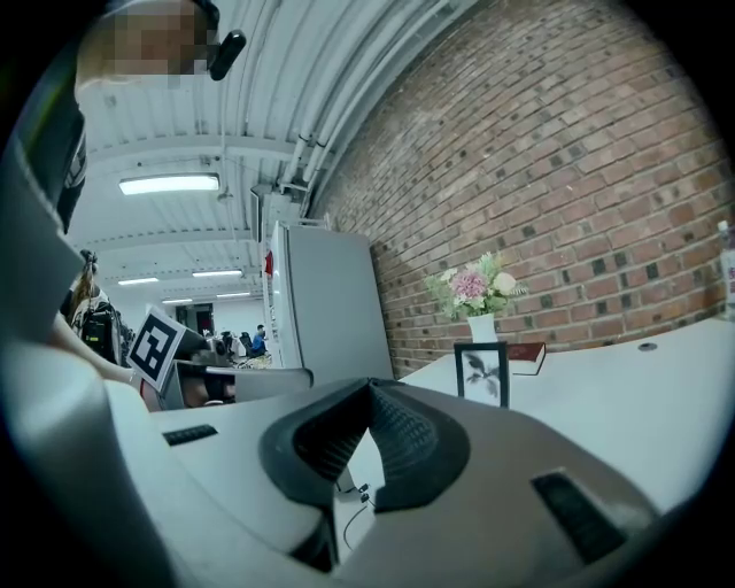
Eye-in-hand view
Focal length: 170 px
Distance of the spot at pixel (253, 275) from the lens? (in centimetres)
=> 372.2 centimetres from the camera.
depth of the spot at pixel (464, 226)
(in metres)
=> That's 0.630 metres.
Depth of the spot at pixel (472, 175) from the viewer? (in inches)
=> Somewhere near 22.1 inches.
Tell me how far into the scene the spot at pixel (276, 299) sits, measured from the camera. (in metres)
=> Somewhere near 0.889 metres.
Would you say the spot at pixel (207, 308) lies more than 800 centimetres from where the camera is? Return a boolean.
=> false
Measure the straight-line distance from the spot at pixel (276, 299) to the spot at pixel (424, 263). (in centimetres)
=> I get 80.7 centimetres.
